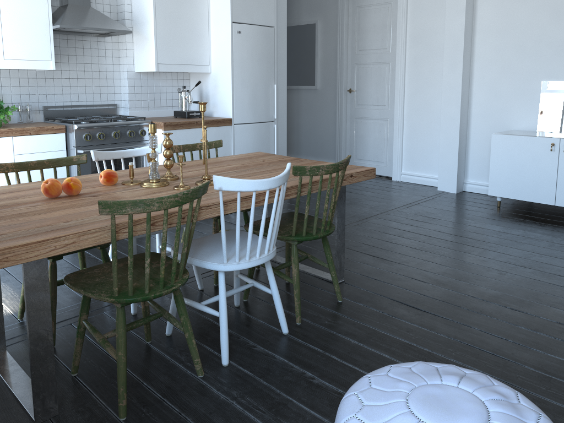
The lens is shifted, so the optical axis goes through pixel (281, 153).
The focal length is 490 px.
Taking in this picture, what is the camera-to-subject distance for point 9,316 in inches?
100

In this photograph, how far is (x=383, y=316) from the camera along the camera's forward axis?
2553 millimetres

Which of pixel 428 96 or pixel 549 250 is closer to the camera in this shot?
pixel 549 250

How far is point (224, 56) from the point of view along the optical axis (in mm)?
4809

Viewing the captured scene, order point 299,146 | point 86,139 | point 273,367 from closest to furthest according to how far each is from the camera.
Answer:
point 273,367 < point 86,139 < point 299,146

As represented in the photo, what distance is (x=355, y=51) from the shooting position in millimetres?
6484

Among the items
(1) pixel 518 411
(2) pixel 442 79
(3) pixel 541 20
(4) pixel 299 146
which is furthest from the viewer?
(4) pixel 299 146

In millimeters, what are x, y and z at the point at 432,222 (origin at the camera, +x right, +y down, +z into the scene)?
(1330, 607, 4297)

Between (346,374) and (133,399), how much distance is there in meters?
0.86

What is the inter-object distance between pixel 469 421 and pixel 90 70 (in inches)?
172

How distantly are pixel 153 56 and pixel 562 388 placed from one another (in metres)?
3.92

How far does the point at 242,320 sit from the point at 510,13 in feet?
14.0

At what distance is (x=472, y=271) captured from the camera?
125 inches

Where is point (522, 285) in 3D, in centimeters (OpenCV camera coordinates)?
(146, 80, 294)

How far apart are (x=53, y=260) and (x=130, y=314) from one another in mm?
549

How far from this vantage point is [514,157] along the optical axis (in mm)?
4605

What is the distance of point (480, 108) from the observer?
534cm

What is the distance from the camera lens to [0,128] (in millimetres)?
3733

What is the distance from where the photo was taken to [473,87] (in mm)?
5365

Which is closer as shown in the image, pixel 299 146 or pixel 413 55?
pixel 413 55

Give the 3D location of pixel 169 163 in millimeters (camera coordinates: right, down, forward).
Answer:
(-588, 53, 2532)

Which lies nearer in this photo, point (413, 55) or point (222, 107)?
point (222, 107)

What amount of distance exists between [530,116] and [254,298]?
3710mm
